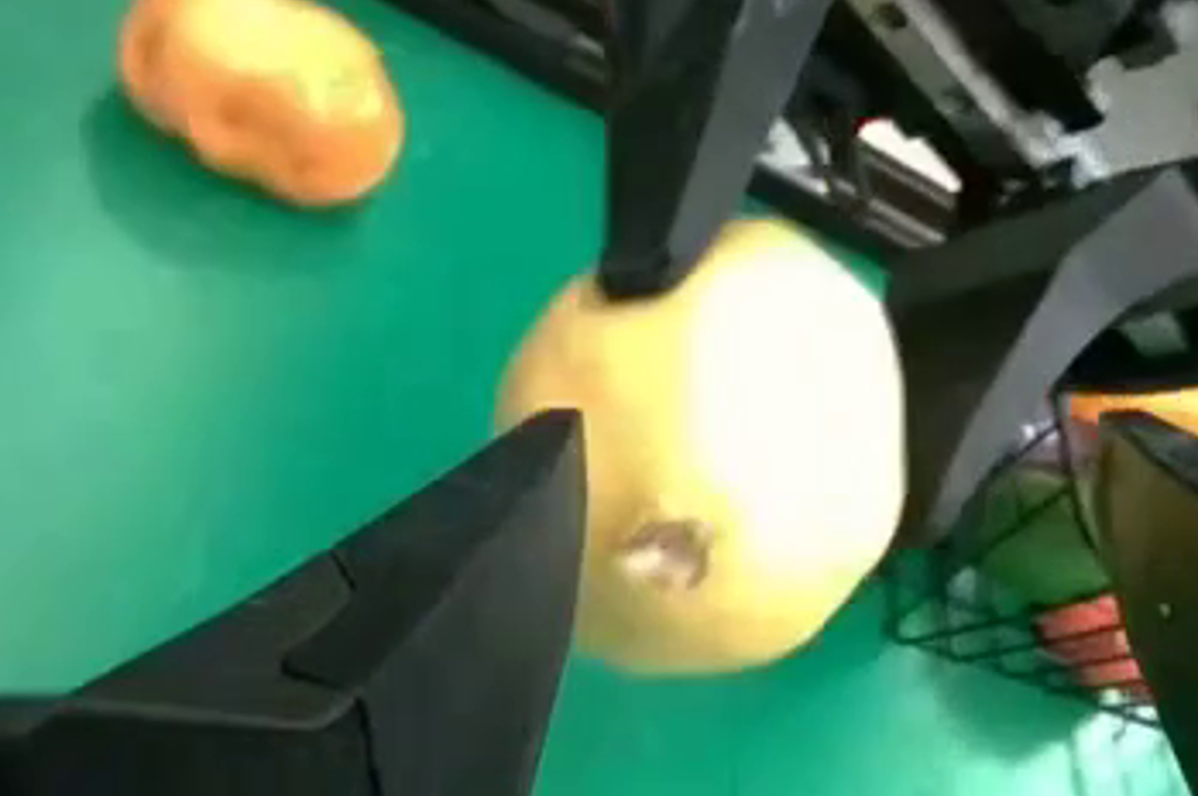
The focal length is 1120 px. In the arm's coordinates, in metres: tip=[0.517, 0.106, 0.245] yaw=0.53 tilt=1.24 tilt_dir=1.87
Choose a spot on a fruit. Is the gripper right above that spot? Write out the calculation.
Fruit: pixel (719, 444)
Where the gripper would land: (752, 570)
Offset right in the image ~ -0.009 m
Offset up in the image ~ 0.011 m
Image right, in the arm's axes = (cos(yaw), sin(yaw)) = (cos(0.53), sin(0.53)) = (0.863, 0.506)
Image up, in the arm's axes = (-sin(yaw), cos(yaw)) = (-0.506, 0.863)
Move = offset right * image right + offset up * image up = -0.009 * (0.863, 0.506) + 0.011 * (-0.506, 0.863) = (-0.013, 0.005) m
Goal = tip + move = (0.517, 0.106) + (-0.013, 0.005) = (0.504, 0.111) m
Distance to move = sqrt((-0.013)**2 + 0.005**2) = 0.014 m
Lined up (within 0.02 m)? 0.014 < 0.02, so yes
